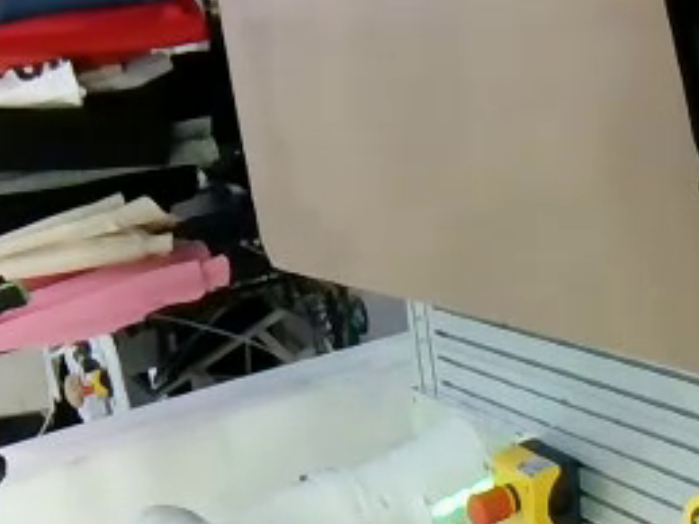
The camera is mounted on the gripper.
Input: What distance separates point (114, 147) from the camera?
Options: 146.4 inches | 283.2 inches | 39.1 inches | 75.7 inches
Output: 75.7 inches
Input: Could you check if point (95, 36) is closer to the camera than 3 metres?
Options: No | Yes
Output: Yes
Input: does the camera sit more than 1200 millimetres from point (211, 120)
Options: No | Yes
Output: Yes
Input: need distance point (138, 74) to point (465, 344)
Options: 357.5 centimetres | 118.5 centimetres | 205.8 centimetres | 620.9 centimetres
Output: 118.5 centimetres
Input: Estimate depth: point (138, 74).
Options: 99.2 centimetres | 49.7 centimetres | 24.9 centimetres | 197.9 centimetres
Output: 197.9 centimetres
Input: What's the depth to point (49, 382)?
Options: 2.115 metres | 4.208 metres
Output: 4.208 metres
